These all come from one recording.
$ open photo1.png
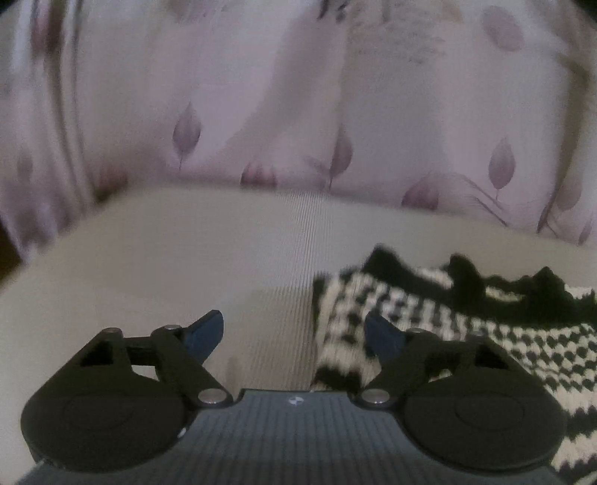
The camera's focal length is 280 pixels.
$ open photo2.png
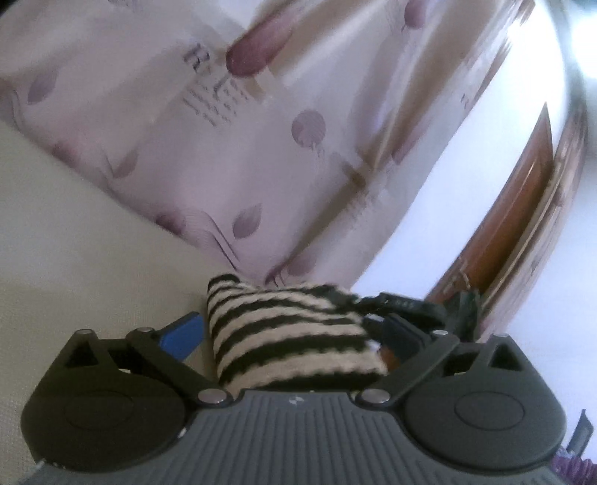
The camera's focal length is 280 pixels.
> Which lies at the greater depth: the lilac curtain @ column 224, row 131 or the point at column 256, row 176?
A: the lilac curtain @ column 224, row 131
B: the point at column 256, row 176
B
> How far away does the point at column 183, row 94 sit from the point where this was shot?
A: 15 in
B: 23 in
A
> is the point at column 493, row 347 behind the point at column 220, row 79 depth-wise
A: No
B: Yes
A
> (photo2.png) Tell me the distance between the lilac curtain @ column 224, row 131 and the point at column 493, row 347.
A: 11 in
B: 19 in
B
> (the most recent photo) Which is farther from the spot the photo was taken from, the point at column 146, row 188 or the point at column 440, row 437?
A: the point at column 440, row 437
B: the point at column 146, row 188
B
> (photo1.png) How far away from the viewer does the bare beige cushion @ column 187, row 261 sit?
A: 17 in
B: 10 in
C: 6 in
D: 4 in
B
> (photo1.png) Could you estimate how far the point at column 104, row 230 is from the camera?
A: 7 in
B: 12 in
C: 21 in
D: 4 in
B
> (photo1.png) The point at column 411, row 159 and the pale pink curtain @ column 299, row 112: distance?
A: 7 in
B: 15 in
A
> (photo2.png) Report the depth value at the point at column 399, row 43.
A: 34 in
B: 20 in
B
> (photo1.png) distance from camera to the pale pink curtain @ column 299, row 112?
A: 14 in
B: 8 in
A
